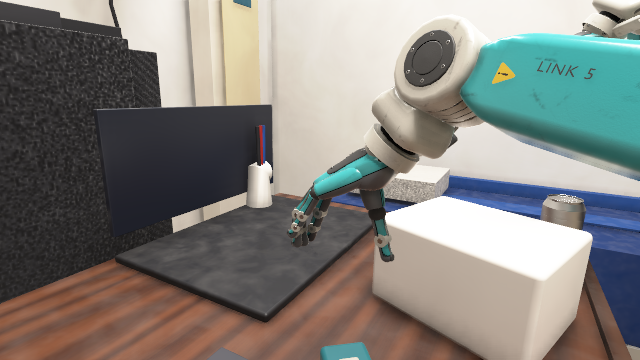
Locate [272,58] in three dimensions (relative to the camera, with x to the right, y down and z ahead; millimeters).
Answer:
(-322, -825, 2354)

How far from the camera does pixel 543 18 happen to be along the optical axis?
1.59 meters

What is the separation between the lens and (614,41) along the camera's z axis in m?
0.15

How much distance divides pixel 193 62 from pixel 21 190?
3.916ft

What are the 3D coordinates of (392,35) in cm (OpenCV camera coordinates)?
(40.5, -80.8, 193.9)

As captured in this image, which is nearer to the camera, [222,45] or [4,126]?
[4,126]

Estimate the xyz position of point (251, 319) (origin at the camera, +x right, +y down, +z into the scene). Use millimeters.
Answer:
(-93, 190, 471)

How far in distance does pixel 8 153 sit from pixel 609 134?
0.88 metres

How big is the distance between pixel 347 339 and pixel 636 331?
1.26m

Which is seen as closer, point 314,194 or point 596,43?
point 596,43

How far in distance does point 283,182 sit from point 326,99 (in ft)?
2.25

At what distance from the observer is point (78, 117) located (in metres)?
0.76

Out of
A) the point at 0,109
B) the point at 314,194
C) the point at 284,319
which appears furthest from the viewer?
the point at 0,109

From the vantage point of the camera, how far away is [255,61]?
6.081 feet

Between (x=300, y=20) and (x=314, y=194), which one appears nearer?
(x=314, y=194)

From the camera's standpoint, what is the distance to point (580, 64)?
0.15 meters

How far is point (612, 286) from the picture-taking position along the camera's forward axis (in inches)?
45.20

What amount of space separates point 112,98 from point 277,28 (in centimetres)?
169.4

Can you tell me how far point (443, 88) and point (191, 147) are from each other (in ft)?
2.04

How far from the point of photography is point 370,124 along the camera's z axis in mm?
2107

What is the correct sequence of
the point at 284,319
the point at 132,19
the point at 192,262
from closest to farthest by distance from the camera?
the point at 284,319, the point at 192,262, the point at 132,19

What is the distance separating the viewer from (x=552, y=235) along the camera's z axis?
1.433 ft

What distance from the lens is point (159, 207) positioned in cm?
67.5
